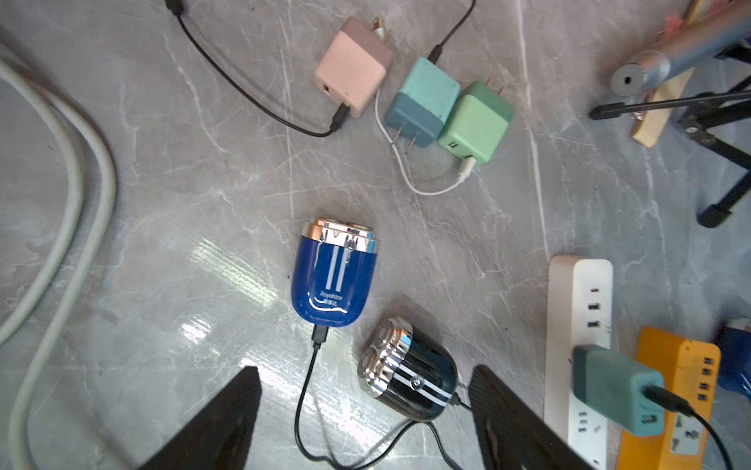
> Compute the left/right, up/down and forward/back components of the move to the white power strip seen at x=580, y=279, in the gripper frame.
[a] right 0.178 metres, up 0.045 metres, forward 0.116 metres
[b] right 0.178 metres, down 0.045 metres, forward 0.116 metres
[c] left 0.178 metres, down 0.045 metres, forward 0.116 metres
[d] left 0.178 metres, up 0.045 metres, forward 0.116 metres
b
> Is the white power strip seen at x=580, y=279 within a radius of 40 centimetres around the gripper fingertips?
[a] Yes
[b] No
a
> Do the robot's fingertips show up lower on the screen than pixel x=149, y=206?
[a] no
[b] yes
b
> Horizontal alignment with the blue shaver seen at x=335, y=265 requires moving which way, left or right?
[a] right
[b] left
b
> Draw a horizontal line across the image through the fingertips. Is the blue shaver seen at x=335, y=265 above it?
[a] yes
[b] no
a
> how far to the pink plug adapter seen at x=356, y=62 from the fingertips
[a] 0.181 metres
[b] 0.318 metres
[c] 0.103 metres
a
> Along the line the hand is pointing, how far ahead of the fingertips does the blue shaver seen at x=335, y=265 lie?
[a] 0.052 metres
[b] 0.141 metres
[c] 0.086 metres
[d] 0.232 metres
c
